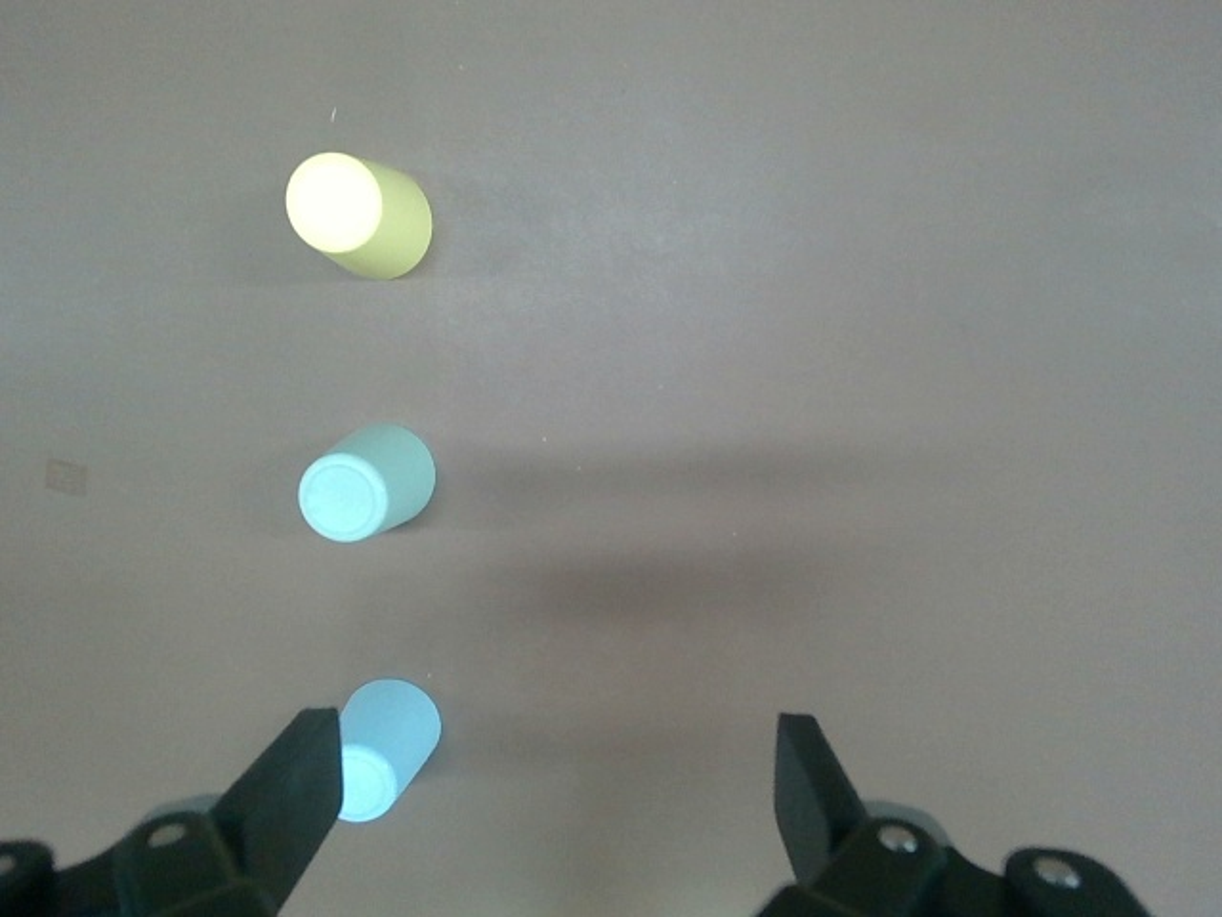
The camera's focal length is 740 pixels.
Quick check: the light blue cup seen at (x=375, y=478) wider than 4.9 centimetres? True or false?
Answer: true
how long the light blue cup seen at (x=375, y=478) in real life
Answer: about 10 centimetres
What's the distance to the light blue cup seen at (x=375, y=478) from the camera position?
Answer: about 46 centimetres
